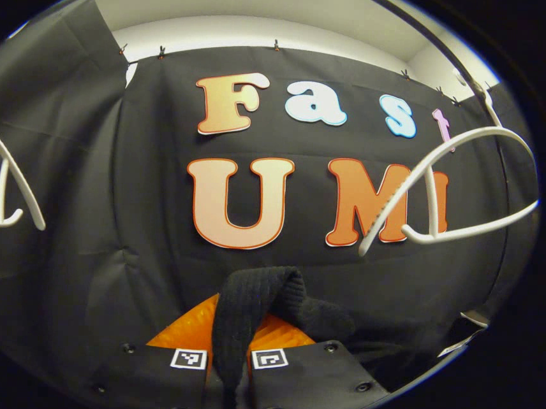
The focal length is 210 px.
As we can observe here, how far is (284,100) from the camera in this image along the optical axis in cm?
64.2

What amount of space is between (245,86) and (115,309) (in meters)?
1.008

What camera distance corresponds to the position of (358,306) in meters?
0.627

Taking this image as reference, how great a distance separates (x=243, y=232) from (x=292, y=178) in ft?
0.781

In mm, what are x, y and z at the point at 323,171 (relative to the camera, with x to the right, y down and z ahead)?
(159, -114, 618)

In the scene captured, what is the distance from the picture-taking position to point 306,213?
0.615m

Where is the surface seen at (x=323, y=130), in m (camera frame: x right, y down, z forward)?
(0.181, -0.278, 0.635)

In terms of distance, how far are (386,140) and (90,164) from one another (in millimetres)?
1016

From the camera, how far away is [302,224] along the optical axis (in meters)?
0.616

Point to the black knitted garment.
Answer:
(247, 313)

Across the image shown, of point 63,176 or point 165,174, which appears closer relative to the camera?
point 63,176

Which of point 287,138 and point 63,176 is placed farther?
point 287,138

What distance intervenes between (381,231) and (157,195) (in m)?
0.764

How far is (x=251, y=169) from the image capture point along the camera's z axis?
606 mm

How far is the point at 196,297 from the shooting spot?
625 millimetres

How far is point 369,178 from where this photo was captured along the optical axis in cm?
61.8

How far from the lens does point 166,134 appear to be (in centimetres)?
60.8

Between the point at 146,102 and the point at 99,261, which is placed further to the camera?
the point at 146,102
